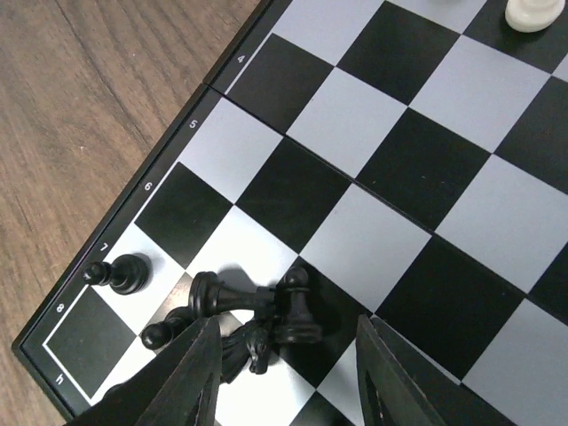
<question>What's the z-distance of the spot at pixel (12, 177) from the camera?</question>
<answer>That's 18.5cm.</answer>
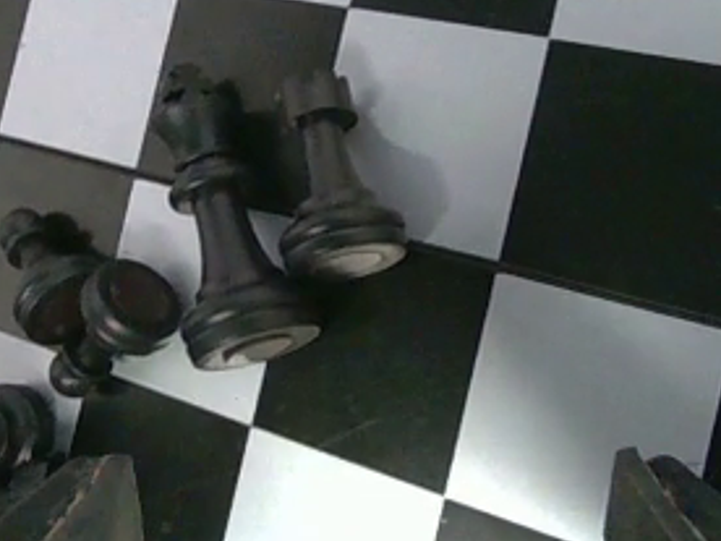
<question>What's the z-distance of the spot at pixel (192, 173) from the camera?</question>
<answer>That's 14.8cm.</answer>
